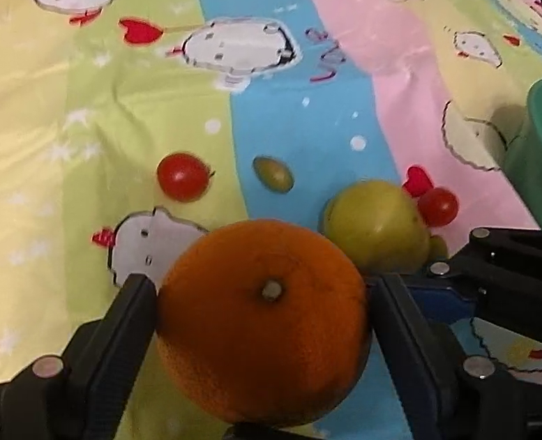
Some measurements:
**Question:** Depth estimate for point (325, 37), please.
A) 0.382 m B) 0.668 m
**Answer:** A) 0.382 m

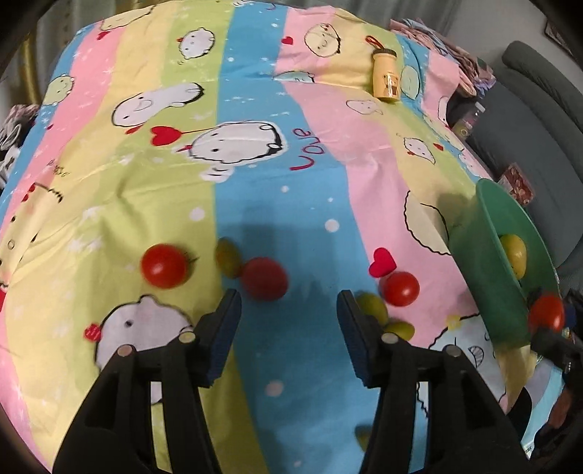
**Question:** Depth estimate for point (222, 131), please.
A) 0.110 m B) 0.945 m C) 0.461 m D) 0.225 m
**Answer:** D) 0.225 m

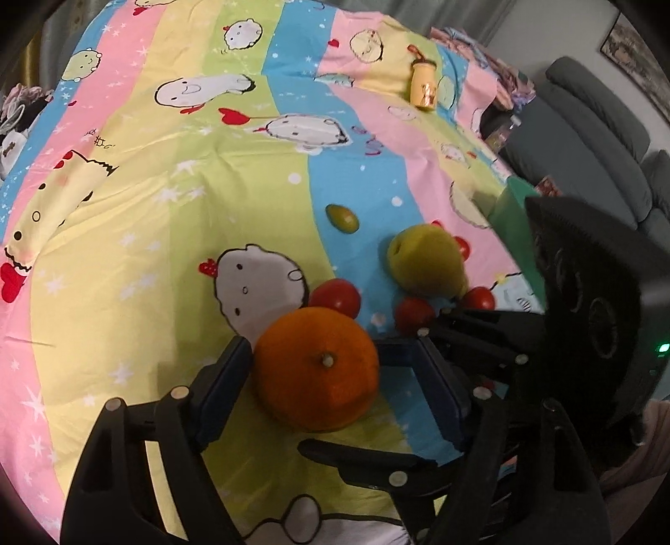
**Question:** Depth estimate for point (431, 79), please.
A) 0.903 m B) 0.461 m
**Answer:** B) 0.461 m

